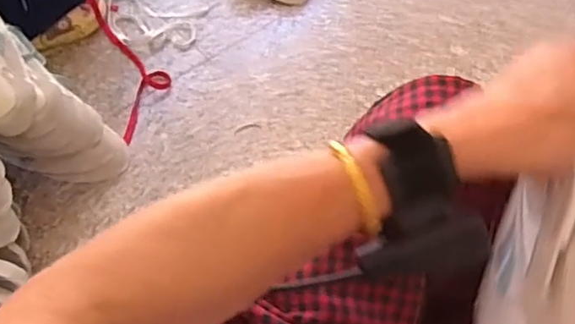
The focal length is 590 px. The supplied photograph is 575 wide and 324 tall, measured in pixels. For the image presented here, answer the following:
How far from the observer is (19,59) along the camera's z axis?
0.80m

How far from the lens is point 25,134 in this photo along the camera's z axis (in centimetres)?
79.0

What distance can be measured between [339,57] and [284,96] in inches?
5.23

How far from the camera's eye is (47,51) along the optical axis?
105.7cm

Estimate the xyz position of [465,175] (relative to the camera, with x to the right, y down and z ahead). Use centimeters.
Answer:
(8.9, 0.8, 30.5)

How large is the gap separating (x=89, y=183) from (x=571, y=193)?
74.9 centimetres

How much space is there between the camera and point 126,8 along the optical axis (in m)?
1.15

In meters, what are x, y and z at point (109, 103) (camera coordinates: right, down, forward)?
(-0.308, -0.097, 1.005)

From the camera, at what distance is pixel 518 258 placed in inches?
15.01

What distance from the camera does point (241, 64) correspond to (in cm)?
108.5

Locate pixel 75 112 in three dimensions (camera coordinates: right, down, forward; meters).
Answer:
(-0.305, -0.068, 0.833)

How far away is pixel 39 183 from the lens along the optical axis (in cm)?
89.1

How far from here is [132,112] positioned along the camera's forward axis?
1.00 m

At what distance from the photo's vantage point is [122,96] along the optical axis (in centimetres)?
102.0
